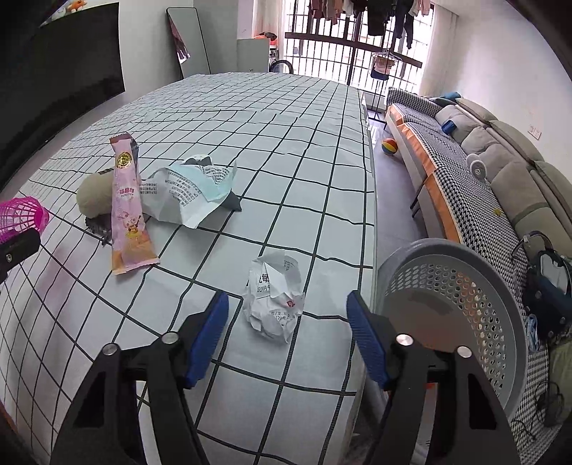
The camera sees the grey basket at column 461, row 286 at a depth of 24.5 cm.
The distance from the camera to the spot at column 448, row 199 minus the distance to the spot at column 183, row 326 comes out to 72.7 cm.
The spot at column 160, row 257 appears at a camera distance of 15.3 cm.
The distance between the lens and the crumpled paper ball at column 274, row 296 is 11.2 cm.
